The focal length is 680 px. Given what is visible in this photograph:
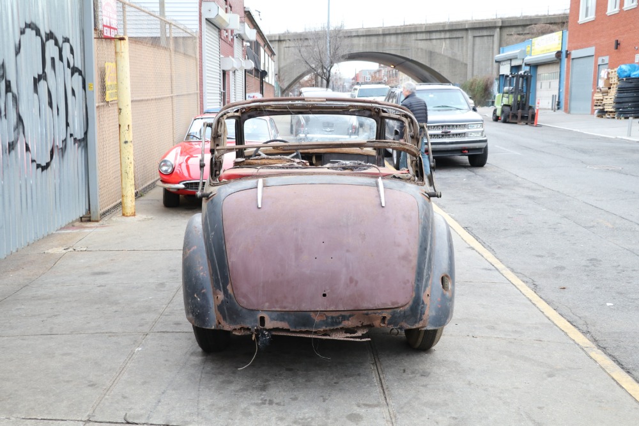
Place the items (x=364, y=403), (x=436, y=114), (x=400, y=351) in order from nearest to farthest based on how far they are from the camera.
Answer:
(x=364, y=403) < (x=400, y=351) < (x=436, y=114)

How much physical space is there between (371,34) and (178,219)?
55.4 metres

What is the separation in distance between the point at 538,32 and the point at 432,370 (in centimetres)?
5840

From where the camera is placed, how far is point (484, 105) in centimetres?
5762

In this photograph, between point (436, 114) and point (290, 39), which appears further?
point (290, 39)

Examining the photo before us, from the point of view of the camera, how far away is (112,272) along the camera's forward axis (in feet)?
22.1

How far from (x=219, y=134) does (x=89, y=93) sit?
14.6 ft

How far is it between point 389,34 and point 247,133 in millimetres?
53656

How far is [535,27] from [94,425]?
59.9 metres

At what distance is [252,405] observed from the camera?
3.76 meters

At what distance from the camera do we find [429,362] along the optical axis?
4391 millimetres

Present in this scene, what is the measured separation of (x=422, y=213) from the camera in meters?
4.31

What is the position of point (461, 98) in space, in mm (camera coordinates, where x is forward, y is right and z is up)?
(16578, 3431, 2781)

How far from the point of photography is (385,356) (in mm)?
4488

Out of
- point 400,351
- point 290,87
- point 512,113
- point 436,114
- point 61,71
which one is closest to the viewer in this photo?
point 400,351

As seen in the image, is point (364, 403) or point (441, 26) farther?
point (441, 26)

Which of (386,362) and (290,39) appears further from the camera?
(290,39)

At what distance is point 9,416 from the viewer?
3592 mm

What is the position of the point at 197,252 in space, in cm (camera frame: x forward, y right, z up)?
(425, -76, -24)

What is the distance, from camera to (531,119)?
106 ft

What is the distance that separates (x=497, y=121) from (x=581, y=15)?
33.2ft

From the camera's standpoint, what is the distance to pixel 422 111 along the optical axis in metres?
12.3

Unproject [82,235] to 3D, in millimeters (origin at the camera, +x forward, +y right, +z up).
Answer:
(8531, -2962, -275)
